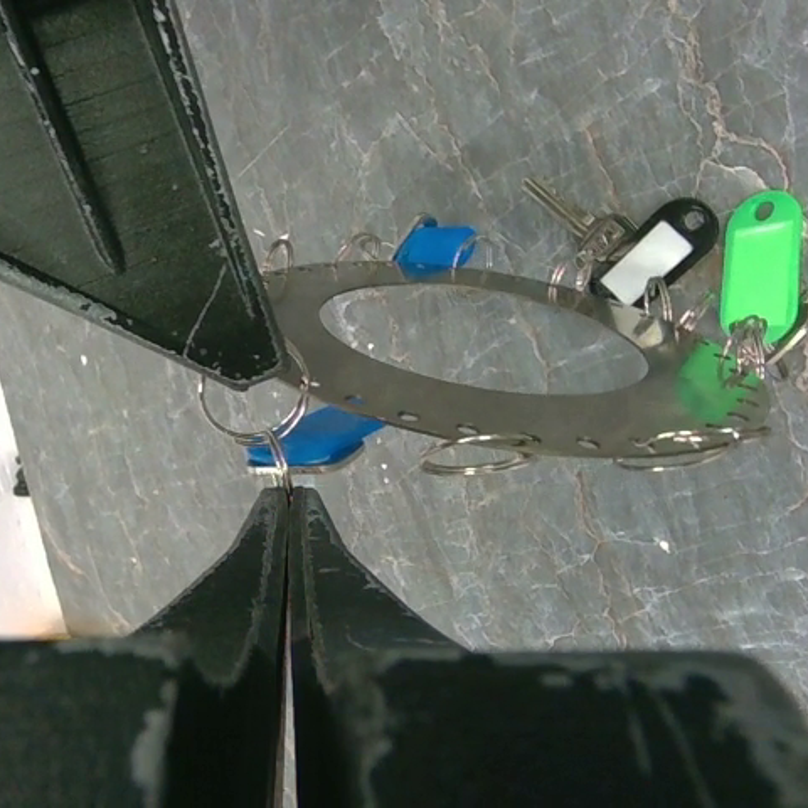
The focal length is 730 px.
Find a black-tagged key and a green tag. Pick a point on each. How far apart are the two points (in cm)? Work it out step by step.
Black-tagged key: at (677, 236), depth ≈ 24.2 cm
Green tag: at (766, 223), depth ≈ 22.4 cm
Gap across the image ≈ 1.9 cm
Depth gap = 24.2 - 22.4 = 1.8 cm
Distance = √(gap across the image² + depth gap²) = √(1.9² + 1.8²) = 2.6 cm
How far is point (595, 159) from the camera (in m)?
0.259
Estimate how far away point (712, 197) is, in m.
0.238
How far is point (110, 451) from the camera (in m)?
0.542
